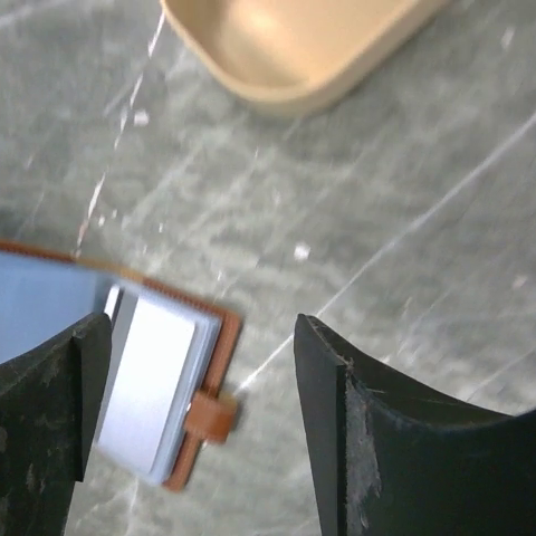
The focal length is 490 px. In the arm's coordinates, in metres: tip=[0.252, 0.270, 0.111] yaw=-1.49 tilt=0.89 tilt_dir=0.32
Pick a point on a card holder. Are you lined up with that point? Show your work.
Card holder: at (212, 408)
Where the gripper would land, going straight down: (265, 300)
Error right in the image ≈ -0.024 m
Error up in the image ≈ -0.054 m
Image right, in the arm's axes = (cos(yaw), sin(yaw)) = (cos(-1.49), sin(-1.49)) = (0.081, -0.997)
Image up, in the arm's axes = (-sin(yaw), cos(yaw)) = (0.997, 0.081)
Move = error right × image right + error up × image up = -0.024 × (0.081, -0.997) + (-0.054) × (0.997, 0.081) = (-0.056, 0.020) m
Goal = tip + move = (0.252, 0.270) + (-0.056, 0.020) = (0.196, 0.290) m
Length of the move = √((-0.056)² + 0.020²) = 0.059 m
Lined up (within 0.02 m)? 0.059 ≥ 0.02, so no
